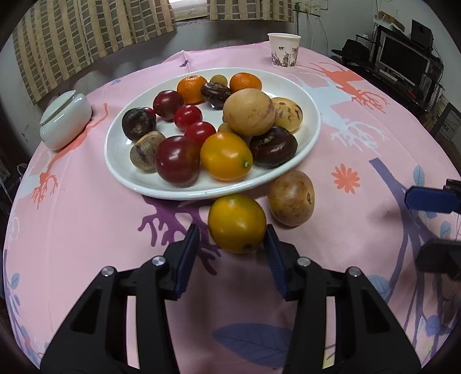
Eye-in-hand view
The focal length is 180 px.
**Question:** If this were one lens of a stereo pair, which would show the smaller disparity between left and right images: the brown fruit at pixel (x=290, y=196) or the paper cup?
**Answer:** the paper cup

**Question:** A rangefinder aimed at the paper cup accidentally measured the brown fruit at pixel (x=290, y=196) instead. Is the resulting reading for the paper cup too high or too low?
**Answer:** too low

